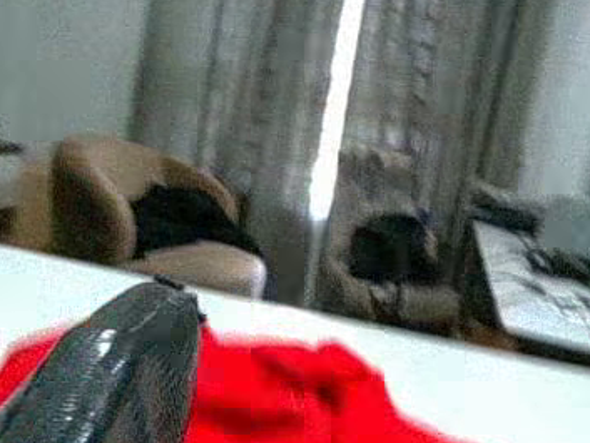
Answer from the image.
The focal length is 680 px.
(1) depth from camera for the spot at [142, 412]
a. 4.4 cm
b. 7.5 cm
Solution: b
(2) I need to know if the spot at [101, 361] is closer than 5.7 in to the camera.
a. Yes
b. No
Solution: a
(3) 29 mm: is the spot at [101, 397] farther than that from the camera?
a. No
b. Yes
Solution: b
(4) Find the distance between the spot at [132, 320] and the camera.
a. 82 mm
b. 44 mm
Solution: a
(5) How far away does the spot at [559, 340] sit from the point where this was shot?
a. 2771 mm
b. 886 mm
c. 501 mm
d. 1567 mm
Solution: b
